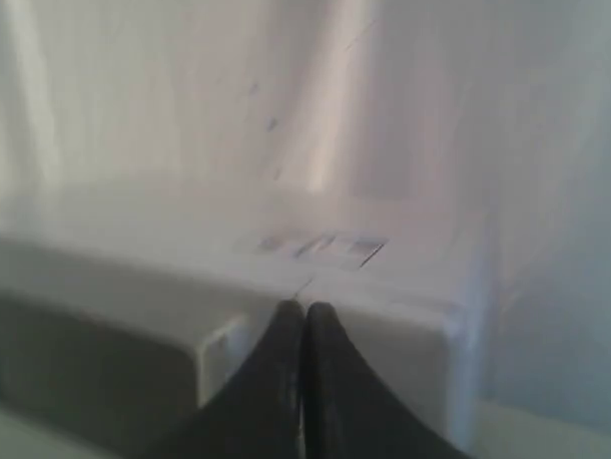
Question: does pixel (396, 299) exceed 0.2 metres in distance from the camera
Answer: Yes.

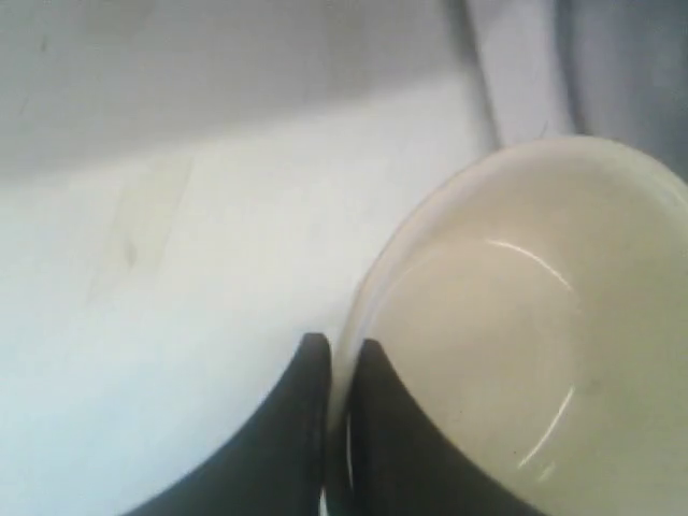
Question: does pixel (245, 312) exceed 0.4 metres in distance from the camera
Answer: No.

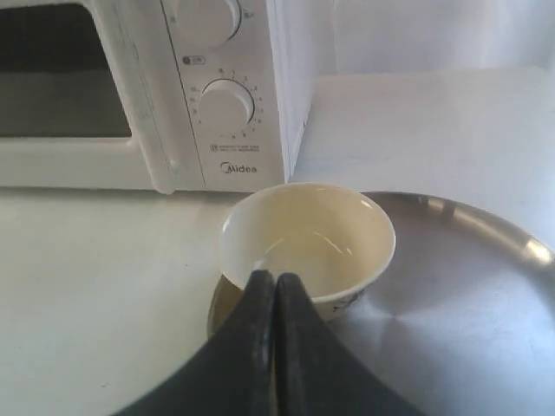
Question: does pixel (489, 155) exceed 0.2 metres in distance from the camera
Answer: Yes.

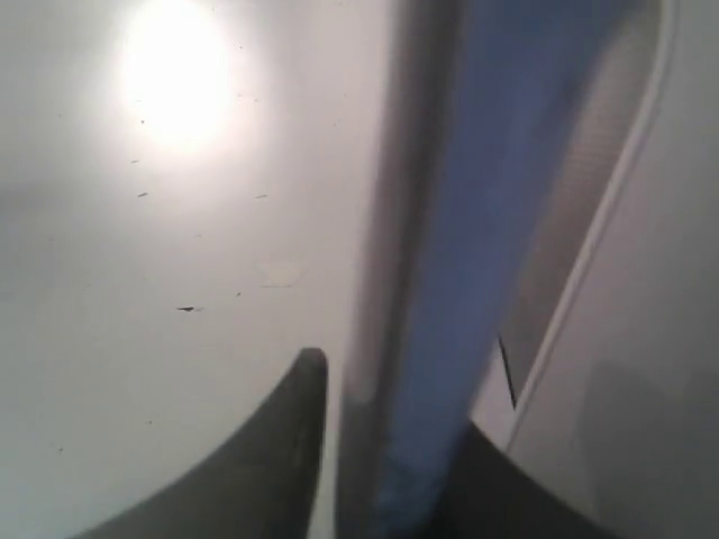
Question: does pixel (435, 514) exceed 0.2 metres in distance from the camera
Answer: No.

